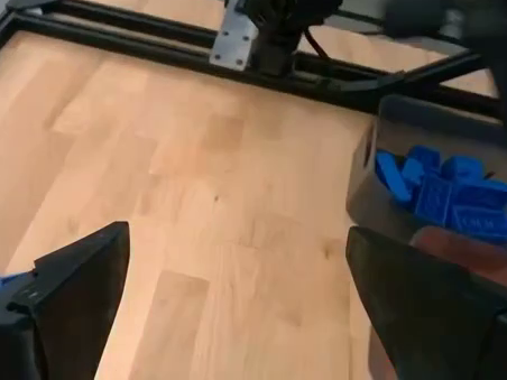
What's the end-effector-frame vertical offset between the gripper's line and the black frame rail in mm?
12 mm up.
How much left-right adjustment before the fingers are lined up with the blue block at (434, 195) in mm?
239 mm right.
Left or right: which way must the jaws travel to line up with the bright blue studded plastic brick at (481, 223)?
Right.
